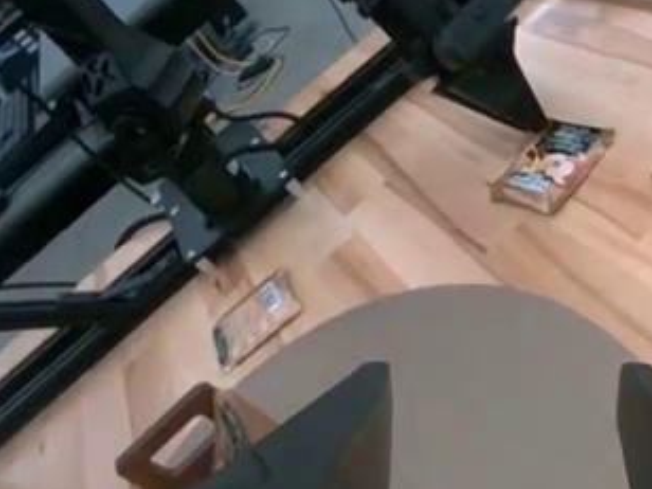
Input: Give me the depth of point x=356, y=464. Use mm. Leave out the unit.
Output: 77
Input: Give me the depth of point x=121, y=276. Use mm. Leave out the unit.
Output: 717
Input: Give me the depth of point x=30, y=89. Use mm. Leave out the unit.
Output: 1308
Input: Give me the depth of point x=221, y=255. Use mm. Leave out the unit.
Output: 662
